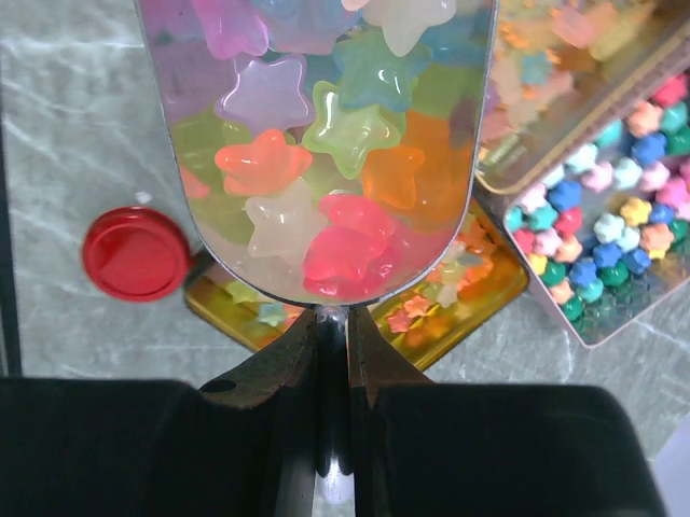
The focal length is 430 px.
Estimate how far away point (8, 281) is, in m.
0.267
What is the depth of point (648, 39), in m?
0.258
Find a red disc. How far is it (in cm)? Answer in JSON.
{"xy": [135, 252], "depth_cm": 26.6}
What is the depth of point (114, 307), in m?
0.291
